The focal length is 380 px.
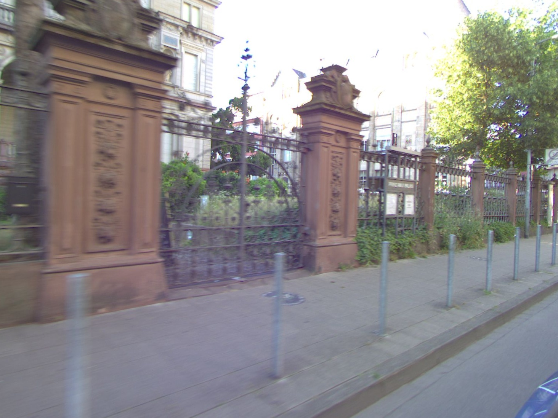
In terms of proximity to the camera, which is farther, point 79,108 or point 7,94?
point 79,108

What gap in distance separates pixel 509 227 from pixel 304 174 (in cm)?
1029

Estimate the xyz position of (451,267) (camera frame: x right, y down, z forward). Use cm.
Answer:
(335, 110, 777)

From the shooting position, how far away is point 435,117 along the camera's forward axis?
55.4 feet

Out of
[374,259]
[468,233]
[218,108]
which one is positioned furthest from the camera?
[468,233]

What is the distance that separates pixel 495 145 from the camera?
18754 millimetres

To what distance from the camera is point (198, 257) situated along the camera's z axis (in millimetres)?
7320

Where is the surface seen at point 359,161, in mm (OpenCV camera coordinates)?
(1526, -881, 7392)

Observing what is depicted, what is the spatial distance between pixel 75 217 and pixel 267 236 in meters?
4.02

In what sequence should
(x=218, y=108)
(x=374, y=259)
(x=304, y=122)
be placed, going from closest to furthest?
(x=218, y=108) < (x=304, y=122) < (x=374, y=259)

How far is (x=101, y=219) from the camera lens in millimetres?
4074

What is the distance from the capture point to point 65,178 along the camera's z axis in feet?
12.2

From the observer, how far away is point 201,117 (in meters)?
5.10

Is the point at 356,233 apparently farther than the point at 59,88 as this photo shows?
Yes

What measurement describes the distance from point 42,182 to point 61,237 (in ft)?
1.90

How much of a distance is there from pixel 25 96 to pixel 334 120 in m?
4.78

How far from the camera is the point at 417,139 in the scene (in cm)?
4803

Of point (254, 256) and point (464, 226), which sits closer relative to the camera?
point (254, 256)

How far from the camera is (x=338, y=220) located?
7055 mm

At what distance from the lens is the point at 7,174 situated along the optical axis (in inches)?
134

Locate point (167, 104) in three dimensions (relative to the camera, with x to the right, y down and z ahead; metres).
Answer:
(-1.41, -1.27, 4.63)

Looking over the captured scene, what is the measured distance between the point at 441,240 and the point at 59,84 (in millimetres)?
9256

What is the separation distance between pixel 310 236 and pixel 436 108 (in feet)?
45.6
